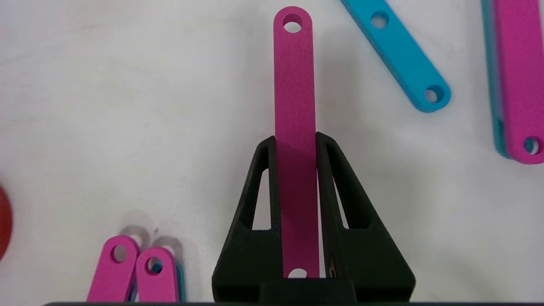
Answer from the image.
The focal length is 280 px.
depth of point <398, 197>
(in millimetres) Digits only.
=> 148
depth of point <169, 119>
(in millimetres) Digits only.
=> 164
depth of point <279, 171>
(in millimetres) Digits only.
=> 123
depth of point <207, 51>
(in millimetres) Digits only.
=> 168
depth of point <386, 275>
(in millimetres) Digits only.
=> 70
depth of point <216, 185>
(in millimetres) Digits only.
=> 157
